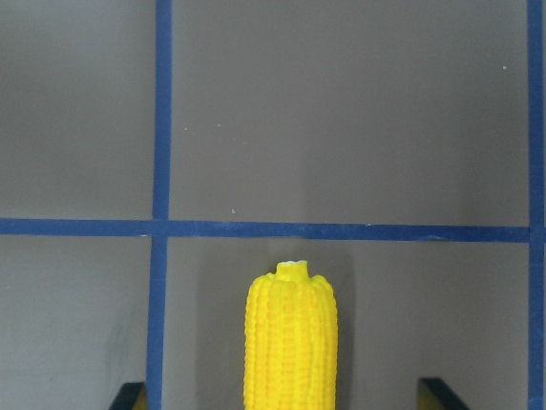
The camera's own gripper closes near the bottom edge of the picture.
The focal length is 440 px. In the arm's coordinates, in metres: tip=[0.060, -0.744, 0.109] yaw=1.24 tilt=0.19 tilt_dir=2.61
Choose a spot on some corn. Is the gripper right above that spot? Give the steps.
Corn: at (292, 312)
Where the gripper would land: (265, 353)
Offset right in the image ~ 0.015 m
Offset up in the image ~ 0.021 m
Image right, in the arm's axes = (cos(yaw), sin(yaw)) = (cos(1.24), sin(1.24)) = (0.325, 0.946)
Image up, in the arm's axes = (-sin(yaw), cos(yaw)) = (-0.946, 0.325)
Move = offset right * image right + offset up * image up = 0.015 * (0.325, 0.946) + 0.021 * (-0.946, 0.325) = (-0.015, 0.021) m
Target = tip + move = (0.060, -0.744) + (-0.015, 0.021) = (0.045, -0.723) m
Distance to move = sqrt((-0.015)**2 + 0.021**2) = 0.026 m
Lined up (within 0.02 m)? 0.026 >= 0.02, so no
